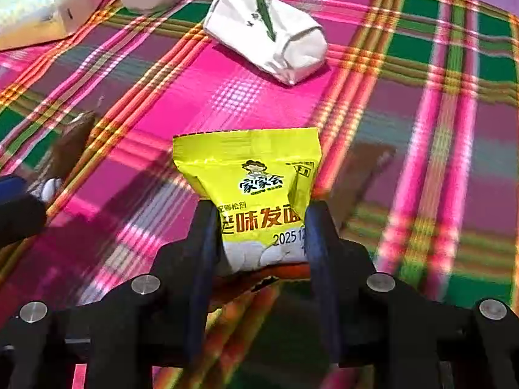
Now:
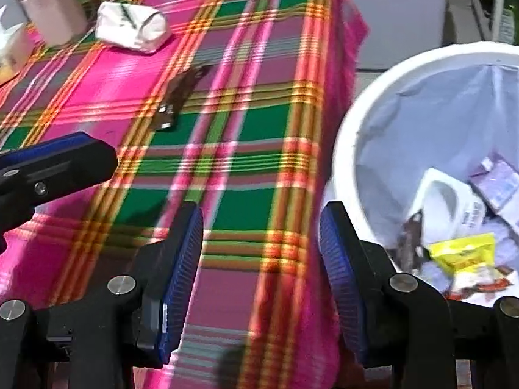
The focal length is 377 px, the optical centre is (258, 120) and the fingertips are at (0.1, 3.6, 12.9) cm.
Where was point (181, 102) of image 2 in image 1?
[344, 216]
